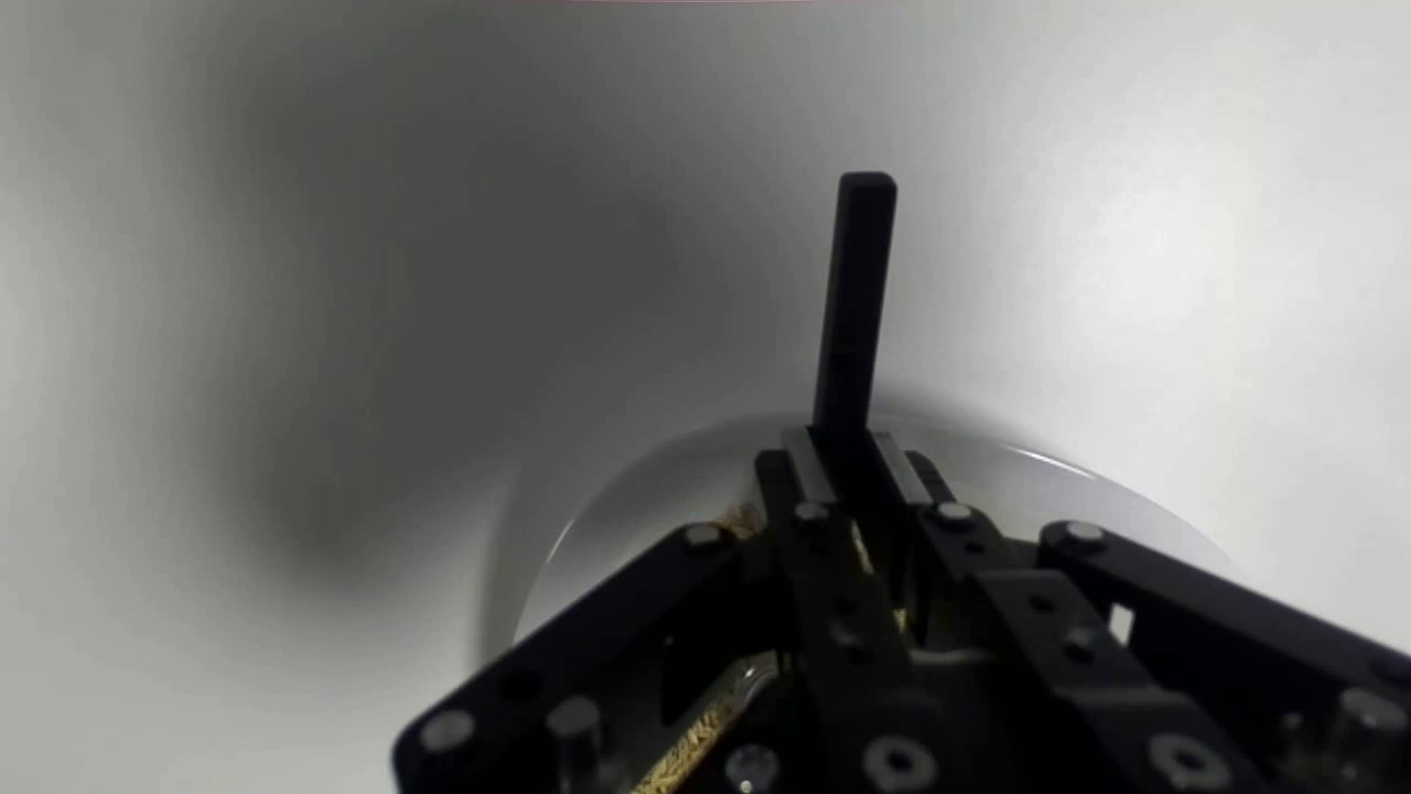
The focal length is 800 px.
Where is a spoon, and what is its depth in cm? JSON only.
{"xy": [855, 298], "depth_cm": 15.6}
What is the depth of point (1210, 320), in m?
0.230
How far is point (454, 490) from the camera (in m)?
0.257
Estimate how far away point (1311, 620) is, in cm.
10.6
